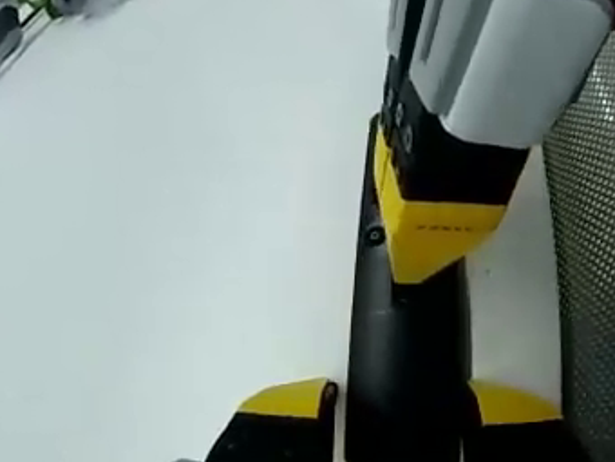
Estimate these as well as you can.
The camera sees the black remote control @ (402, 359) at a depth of 118 millimeters.
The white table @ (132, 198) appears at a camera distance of 200 millimeters.
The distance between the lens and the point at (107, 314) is 170 millimeters.
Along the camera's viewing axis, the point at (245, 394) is 138 millimeters out.
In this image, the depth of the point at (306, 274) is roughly 155 millimeters.
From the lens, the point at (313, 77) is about 214 millimeters away.
